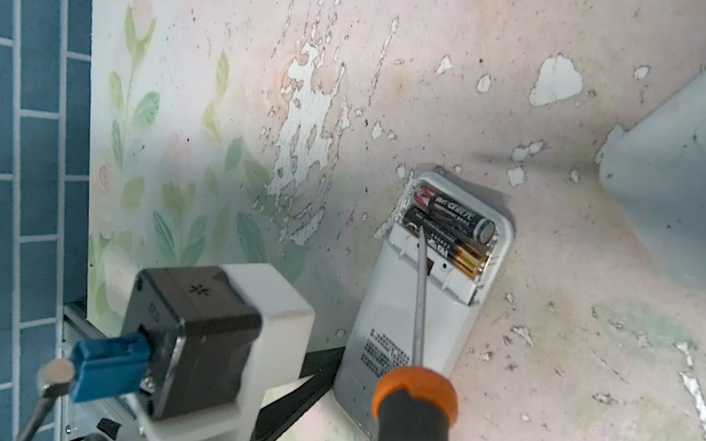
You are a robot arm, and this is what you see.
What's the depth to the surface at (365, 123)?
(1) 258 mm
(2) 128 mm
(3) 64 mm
1
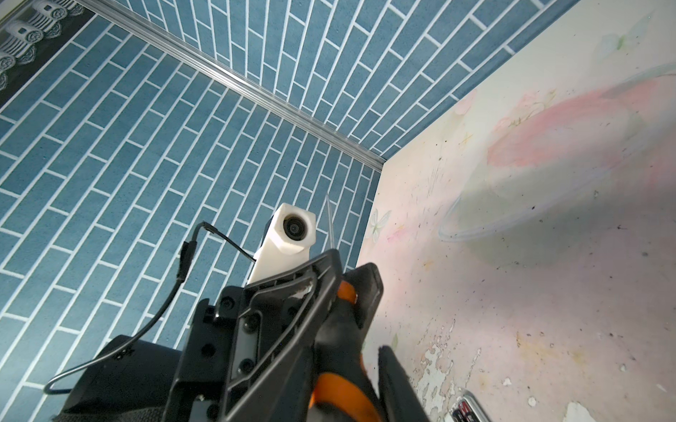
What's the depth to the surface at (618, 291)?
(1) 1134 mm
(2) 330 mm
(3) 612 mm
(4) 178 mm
4
